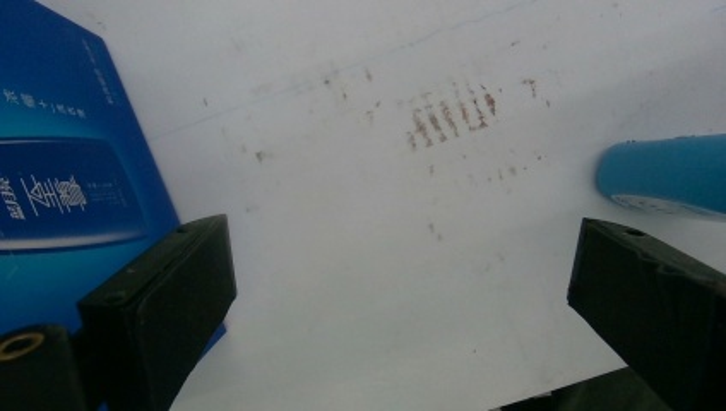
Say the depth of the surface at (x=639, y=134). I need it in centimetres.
roughly 28.4 centimetres
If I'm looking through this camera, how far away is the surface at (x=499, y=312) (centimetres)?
roughly 29.9 centimetres
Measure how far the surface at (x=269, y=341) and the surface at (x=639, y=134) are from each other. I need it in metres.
roughly 0.333 metres
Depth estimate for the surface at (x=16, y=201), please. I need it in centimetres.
roughly 16.3 centimetres
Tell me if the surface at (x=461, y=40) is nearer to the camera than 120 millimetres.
no
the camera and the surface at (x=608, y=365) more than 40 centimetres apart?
no
